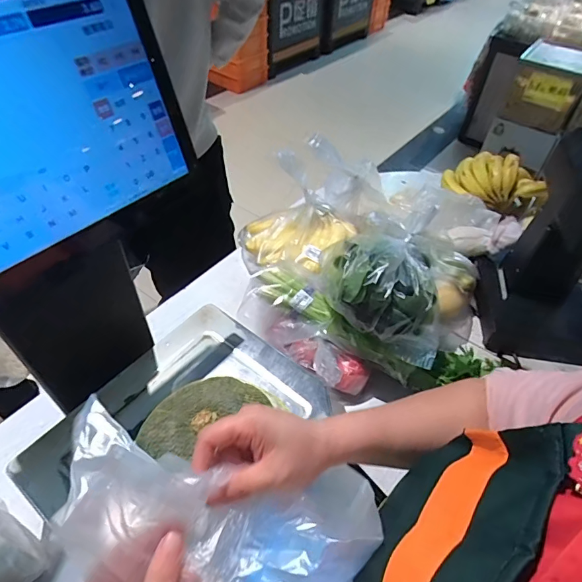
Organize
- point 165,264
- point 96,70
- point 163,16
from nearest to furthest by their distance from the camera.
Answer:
point 96,70
point 163,16
point 165,264

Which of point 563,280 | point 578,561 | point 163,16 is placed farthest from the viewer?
point 163,16

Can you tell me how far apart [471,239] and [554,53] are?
151.8cm

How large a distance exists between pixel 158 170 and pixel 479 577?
18.00 inches

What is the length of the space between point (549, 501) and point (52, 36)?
0.51 m

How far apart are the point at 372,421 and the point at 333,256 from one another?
0.39 metres

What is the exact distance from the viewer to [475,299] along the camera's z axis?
89.2cm

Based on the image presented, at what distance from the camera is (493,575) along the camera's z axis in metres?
0.22

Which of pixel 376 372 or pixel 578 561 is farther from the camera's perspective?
pixel 376 372

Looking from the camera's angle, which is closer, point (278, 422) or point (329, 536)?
point (329, 536)

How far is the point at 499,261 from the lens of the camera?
0.90 m

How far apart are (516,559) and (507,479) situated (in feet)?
0.20

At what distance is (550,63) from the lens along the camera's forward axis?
184.6 centimetres

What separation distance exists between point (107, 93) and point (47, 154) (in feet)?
0.28

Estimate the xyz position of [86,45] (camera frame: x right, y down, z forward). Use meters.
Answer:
(-0.189, -0.226, 0.384)

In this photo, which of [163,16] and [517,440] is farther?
[163,16]

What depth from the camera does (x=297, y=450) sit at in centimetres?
32.7

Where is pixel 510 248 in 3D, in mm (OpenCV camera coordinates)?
(465, -90, 883)

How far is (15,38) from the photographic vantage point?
34.5 cm

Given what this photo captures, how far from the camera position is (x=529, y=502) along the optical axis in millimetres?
241

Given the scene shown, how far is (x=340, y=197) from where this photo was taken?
3.328ft

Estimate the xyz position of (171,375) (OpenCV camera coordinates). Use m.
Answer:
(-0.174, 0.124, 0.609)

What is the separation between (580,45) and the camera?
1811 mm
